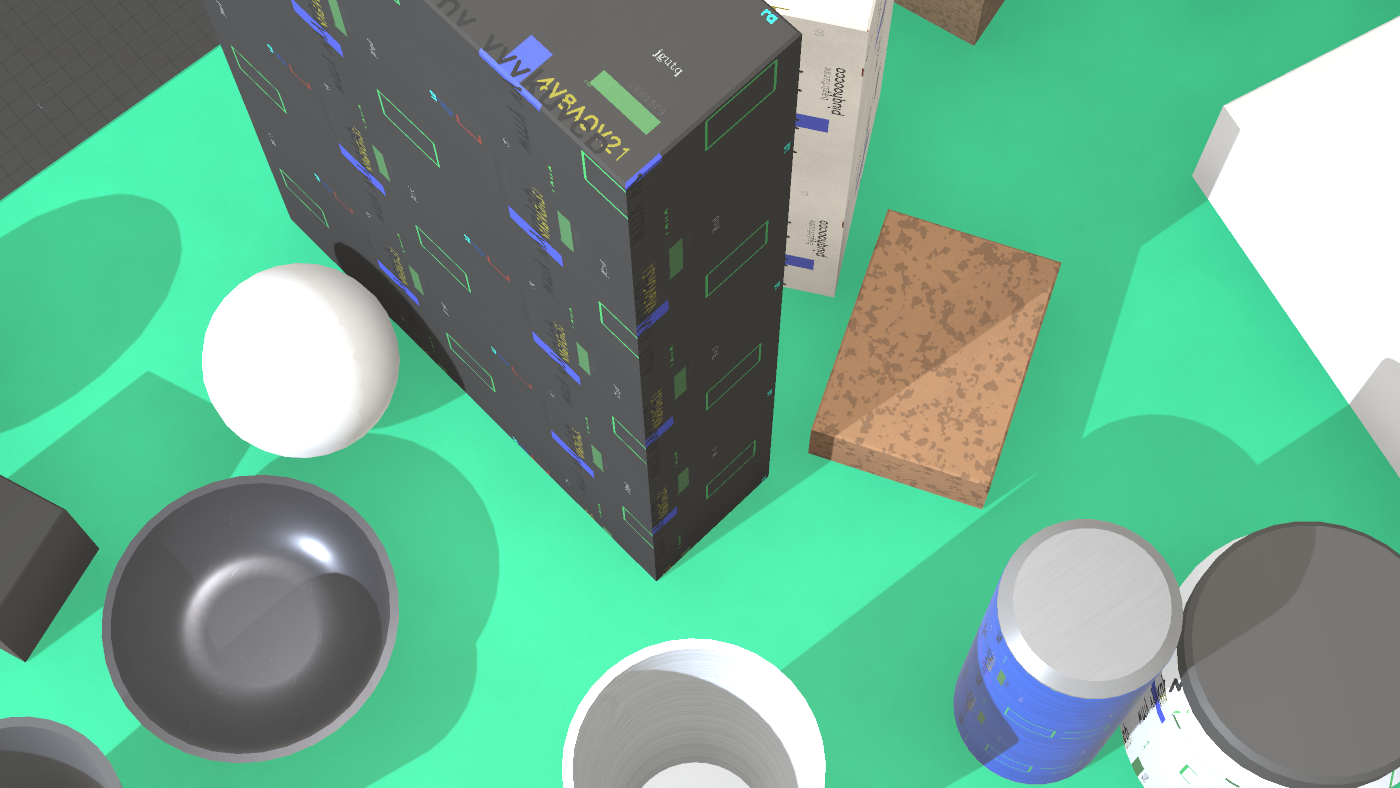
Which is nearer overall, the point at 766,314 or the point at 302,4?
the point at 302,4

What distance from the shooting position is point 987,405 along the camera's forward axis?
78.8cm

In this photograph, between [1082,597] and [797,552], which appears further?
[797,552]

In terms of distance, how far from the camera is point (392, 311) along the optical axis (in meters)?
0.815

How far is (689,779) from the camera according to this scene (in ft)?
2.509

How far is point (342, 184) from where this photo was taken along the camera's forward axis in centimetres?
72.7

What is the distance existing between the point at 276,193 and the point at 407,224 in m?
0.166

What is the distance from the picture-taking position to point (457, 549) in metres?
0.797

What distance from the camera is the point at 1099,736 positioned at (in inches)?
27.69

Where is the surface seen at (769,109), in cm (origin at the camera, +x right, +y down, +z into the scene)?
(1.6, -6.6, 53.4)

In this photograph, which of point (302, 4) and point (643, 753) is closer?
point (302, 4)

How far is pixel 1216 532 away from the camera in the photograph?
799 millimetres

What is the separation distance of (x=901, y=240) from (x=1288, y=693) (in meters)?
0.221

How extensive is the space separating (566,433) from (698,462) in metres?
0.045

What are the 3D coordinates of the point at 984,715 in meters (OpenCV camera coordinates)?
(0.089, 0.101, 0.721)

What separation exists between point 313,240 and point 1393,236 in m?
0.380

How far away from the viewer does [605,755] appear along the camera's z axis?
0.703 meters
